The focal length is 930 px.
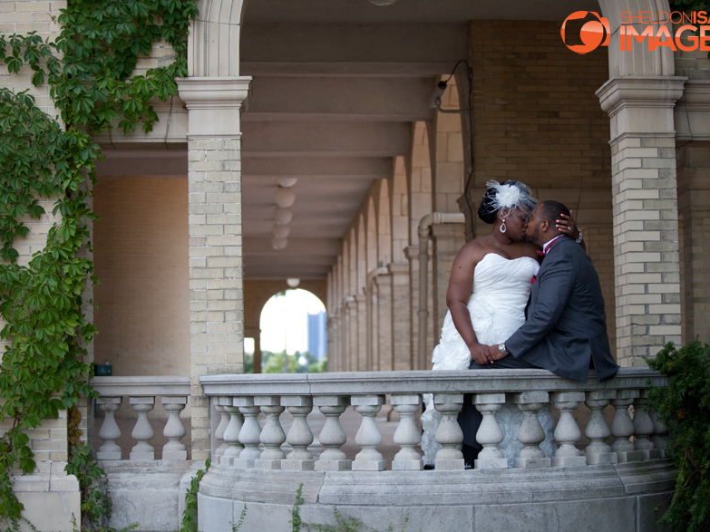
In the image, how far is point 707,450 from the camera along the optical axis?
5.96 m

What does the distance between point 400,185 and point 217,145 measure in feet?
43.6

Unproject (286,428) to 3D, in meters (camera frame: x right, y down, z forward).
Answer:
(-1.01, 2.42, 13.78)

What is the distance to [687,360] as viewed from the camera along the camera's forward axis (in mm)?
6211

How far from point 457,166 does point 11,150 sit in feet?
31.3

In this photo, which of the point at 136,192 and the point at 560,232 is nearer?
the point at 560,232

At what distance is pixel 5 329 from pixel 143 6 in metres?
2.85

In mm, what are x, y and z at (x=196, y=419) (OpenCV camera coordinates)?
(-1295, 1251, 7567)

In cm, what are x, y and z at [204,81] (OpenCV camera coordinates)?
(-125, -153, 769)

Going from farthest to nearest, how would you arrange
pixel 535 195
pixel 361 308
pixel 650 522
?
pixel 361 308 → pixel 535 195 → pixel 650 522

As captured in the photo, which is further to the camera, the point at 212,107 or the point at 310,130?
the point at 310,130

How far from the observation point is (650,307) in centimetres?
776

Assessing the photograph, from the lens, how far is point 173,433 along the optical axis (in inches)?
300

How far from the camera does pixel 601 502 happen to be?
20.1 ft

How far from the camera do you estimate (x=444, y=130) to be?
15.9 m

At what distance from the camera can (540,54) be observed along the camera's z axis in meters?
13.1

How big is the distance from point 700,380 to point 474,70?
25.8 feet

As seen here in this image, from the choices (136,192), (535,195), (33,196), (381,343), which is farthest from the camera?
(381,343)

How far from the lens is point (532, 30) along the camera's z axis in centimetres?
1310

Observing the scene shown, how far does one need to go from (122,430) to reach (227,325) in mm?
8897

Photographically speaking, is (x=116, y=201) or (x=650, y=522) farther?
(x=116, y=201)

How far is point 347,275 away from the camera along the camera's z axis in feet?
110

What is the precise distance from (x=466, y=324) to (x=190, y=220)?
99.6 inches
